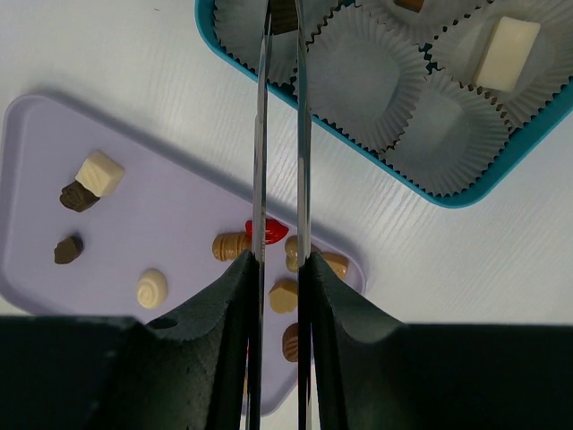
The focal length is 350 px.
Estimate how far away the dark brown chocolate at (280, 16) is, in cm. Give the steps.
Physical size ≈ 1.3 cm
Edges: (271, 17), (296, 15)
Size in the image = √((296 - 271)² + (17 - 15)²) = 25 px
Depth = focal length × physical size / size in the image = 350 × 1.3 / 25 = 18.2 cm
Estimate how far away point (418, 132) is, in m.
0.230
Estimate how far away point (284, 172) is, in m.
0.258
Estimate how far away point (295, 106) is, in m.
0.186
